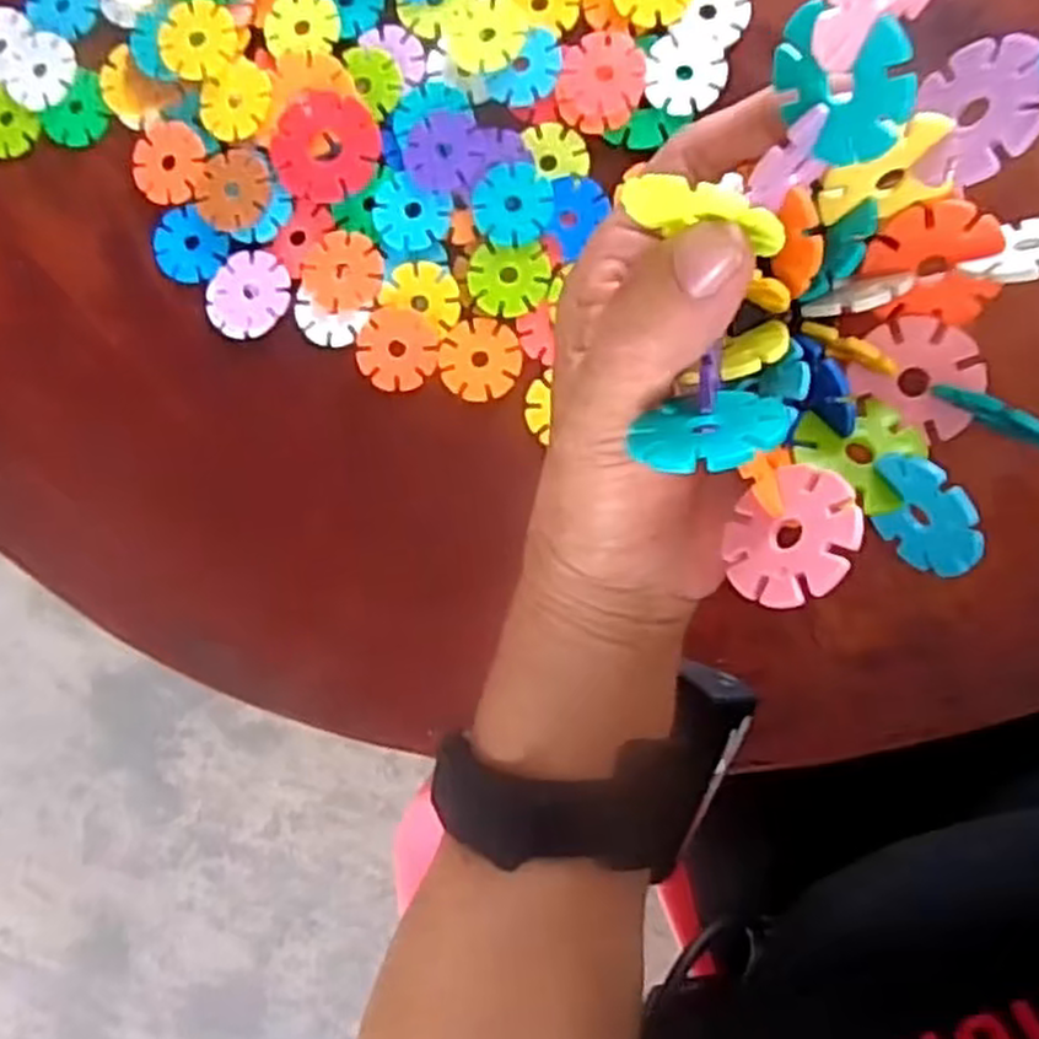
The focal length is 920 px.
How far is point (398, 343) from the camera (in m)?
0.355
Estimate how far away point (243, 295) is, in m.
0.366
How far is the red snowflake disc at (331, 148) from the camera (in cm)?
36.4
